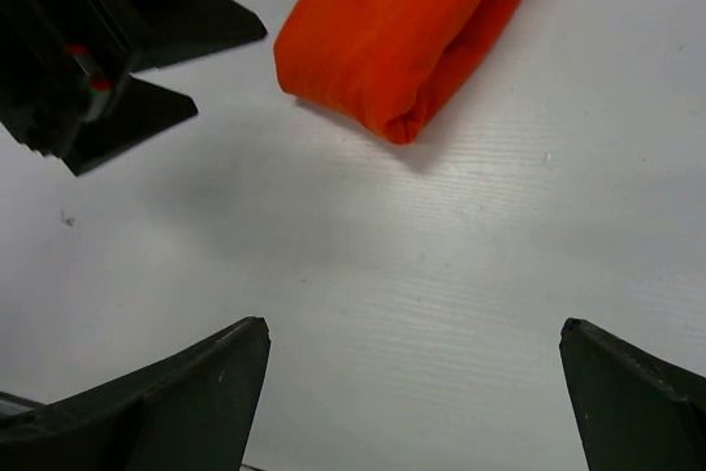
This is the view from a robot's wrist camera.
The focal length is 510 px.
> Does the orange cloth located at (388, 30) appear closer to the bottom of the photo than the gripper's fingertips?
no
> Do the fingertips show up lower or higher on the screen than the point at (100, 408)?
higher
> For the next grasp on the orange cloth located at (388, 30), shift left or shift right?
left
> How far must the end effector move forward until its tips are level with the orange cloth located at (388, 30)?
20.1 cm
